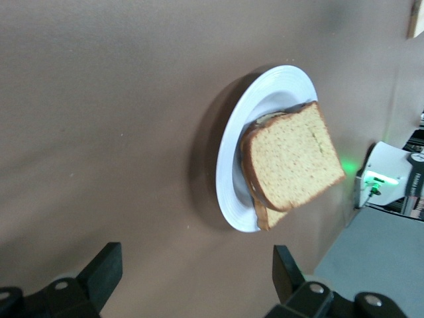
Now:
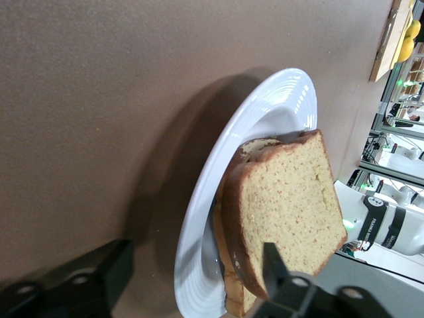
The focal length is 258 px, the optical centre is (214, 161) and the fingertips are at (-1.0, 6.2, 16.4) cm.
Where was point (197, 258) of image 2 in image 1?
[230, 186]
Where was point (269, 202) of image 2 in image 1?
[272, 151]
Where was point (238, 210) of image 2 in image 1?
[250, 156]
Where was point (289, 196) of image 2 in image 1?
[287, 148]
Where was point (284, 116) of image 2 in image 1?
[285, 95]
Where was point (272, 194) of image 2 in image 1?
[274, 147]
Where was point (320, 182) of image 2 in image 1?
[316, 138]
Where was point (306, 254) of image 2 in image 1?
[304, 184]
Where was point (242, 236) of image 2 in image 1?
[253, 171]
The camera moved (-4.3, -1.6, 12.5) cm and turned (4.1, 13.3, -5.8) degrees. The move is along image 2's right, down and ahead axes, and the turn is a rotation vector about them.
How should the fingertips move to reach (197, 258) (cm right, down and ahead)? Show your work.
Match in image 1: (230, 186)
Lens distortion: small
Corrected for the turn = (230, 186) rotated by (-4.1, -13.3, 5.8) degrees = (166, 204)
Disparity in y = 204 - 258 = -54 px
Pixels from centre = 204 - 161 = 43 px
Depth = (focal length * move down - pixels from centre * move ahead) / disparity = (258 * (-1.6) - 43 * 12.5) / (-54) = (-412.8 - 537.5) / (-54) = -950.3 / (-54) = 17.6 cm
Right of the camera = (x - centre x) * depth / focal length = (197 - 214) * 17.6 / 258 = -1.2 cm
Down from the camera = (y - centre y) * depth / focal length = (258 - 161) * 17.6 / 258 = 6.6 cm
From the fingertips = (right, down, depth) - fingertips = (-1.2, 6.6, 17.6) - (-1.0, 6.2, 16.4) = (-0.2, 0.4, 1.2) cm
Between the fingers? maybe
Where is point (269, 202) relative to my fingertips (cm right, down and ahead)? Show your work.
Match in image 1: (272, 151)
Lens distortion: small
Corrected for the turn = (272, 151) rotated by (-4.1, -13.3, 5.8) degrees = (211, 172)
Disparity in x = 211 - 269 = -58 px
Pixels from centre = 211 - 214 = -3 px
Depth = (focal length * move right - pixels from centre * move ahead) / disparity = (258 * (-4.3) - (-3) * 12.5) / (-58) = (-1109.4 - (-37.5)) / (-58) = -1071.9 / (-58) = 18.5 cm
Right of the camera = (x - centre x) * depth / focal length = (269 - 214) * 18.5 / 258 = 3.9 cm
Down from the camera = (y - centre y) * depth / focal length = (202 - 161) * 18.5 / 258 = 2.9 cm
From the fingertips = (right, down, depth) - fingertips = (3.9, 2.9, 18.5) - (-1.0, 6.2, 16.4) = (4.9, -3.3, 2.1) cm
Between the fingers? no
